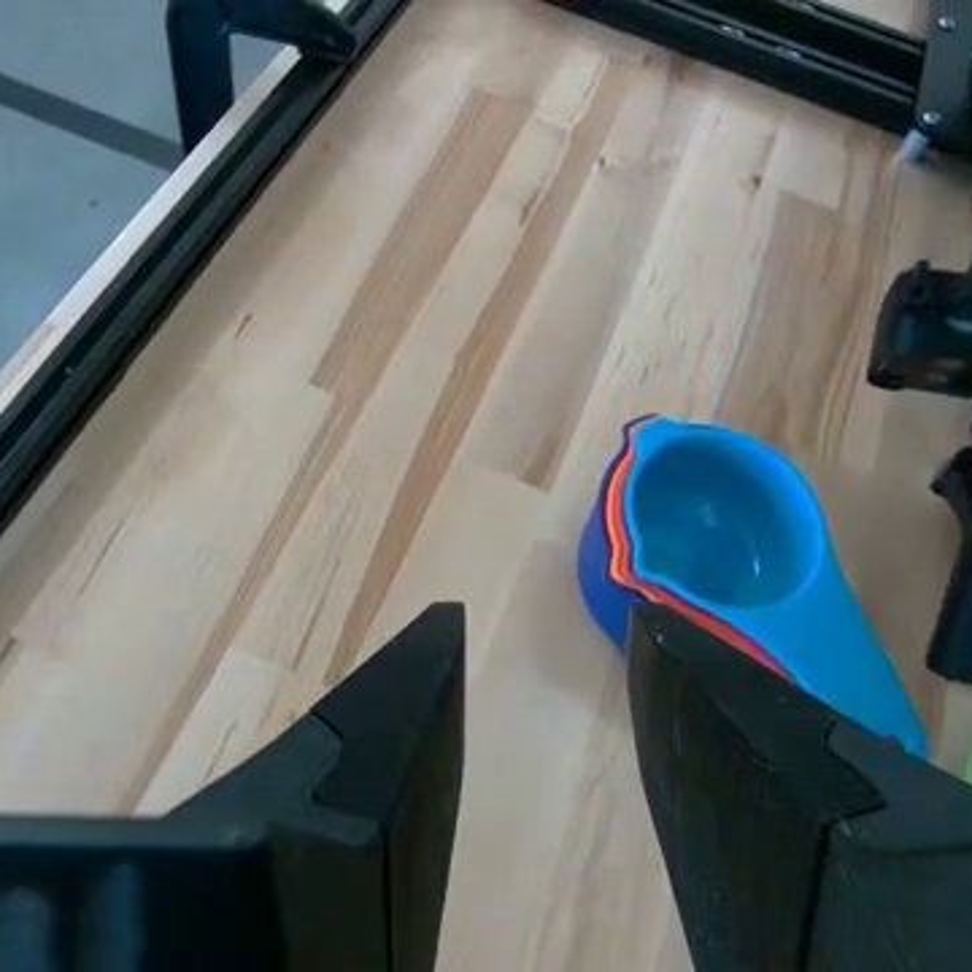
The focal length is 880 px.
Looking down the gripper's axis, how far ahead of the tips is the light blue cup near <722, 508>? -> Roughly 209mm ahead of the tips.
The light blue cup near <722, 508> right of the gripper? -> Yes
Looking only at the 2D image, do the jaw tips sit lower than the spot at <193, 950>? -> No.
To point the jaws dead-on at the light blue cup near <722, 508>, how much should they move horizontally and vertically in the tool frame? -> Move the gripper 80mm to the right and 61mm down.
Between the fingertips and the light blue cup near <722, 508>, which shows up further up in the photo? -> In the photo, the light blue cup near <722, 508> appears further up.
